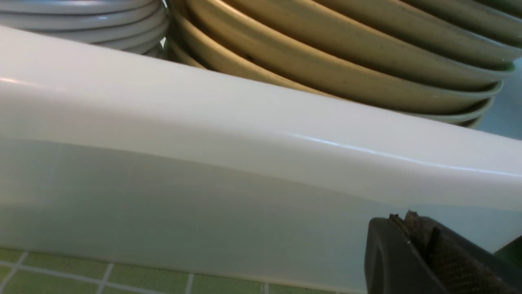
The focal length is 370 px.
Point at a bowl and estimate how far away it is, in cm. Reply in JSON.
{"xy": [379, 52], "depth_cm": 16.0}
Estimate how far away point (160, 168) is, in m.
0.127
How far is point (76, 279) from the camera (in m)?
0.172
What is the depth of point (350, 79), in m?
0.168
